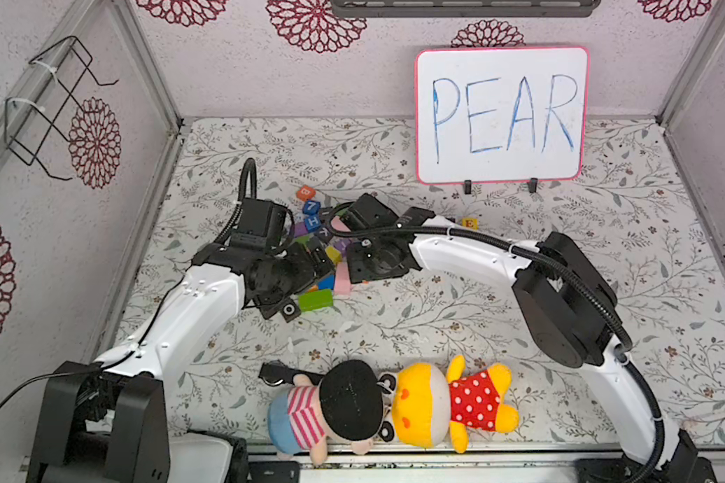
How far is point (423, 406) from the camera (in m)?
0.758
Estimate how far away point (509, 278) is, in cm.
58.6
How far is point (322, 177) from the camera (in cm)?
113.3
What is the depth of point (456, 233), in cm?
66.2
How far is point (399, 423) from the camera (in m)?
0.763
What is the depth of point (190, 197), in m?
1.099
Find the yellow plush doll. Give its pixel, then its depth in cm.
(429, 406), 76.3 cm
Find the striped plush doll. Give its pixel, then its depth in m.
(345, 407), 0.743 m
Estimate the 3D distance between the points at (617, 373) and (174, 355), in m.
0.476
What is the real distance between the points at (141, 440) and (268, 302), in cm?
37.8
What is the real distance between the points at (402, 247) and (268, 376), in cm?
35.2
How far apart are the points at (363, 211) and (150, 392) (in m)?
0.404
